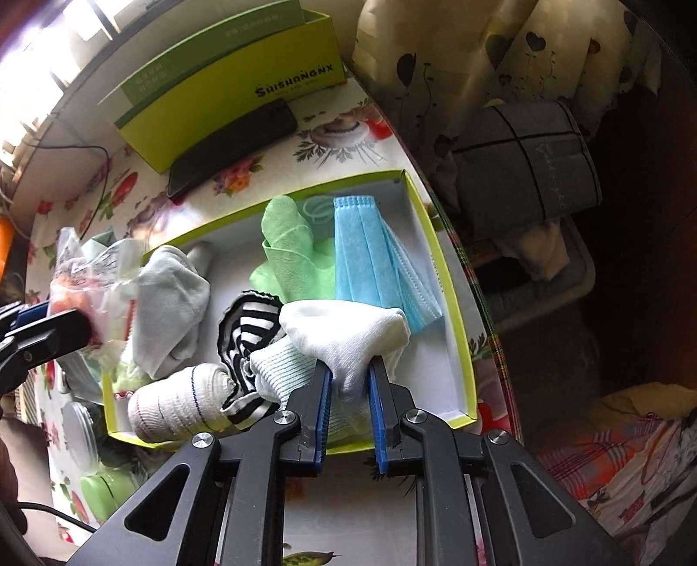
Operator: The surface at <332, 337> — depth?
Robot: 110 millimetres.
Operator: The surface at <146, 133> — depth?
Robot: 206 millimetres.
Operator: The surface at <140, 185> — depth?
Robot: 275 millimetres.
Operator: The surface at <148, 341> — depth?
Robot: 140 millimetres.
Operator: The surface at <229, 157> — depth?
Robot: 231 millimetres.
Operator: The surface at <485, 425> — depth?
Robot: 133 millimetres.
